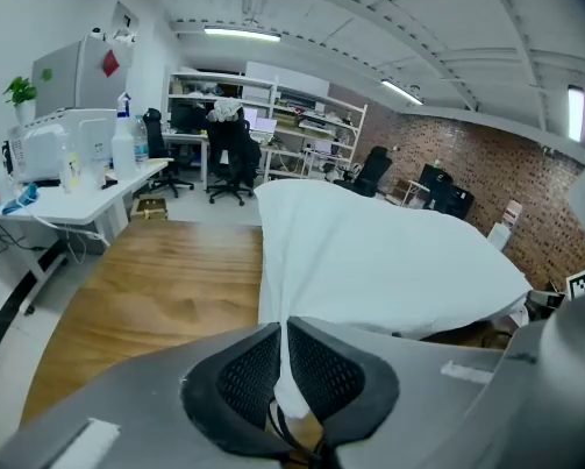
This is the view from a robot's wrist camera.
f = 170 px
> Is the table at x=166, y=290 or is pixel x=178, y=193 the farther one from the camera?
pixel x=178, y=193
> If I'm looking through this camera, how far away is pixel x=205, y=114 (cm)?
about 230.9 cm
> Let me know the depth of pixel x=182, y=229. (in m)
about 0.328 m
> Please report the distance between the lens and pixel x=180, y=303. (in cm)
about 20.1 cm
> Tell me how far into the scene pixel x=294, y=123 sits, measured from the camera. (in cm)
about 297.6 cm
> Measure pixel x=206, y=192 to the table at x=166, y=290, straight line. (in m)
about 2.376 m
